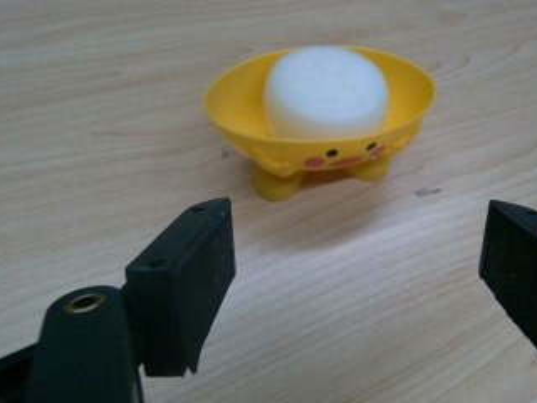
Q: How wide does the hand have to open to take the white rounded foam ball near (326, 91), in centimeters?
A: 6.4 cm.
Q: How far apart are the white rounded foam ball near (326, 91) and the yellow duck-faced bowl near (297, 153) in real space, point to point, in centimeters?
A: 3.5 cm.
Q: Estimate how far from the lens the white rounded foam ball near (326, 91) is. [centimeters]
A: 17.9 cm.
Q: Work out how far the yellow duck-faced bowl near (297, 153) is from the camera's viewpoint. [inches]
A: 6.8 in.
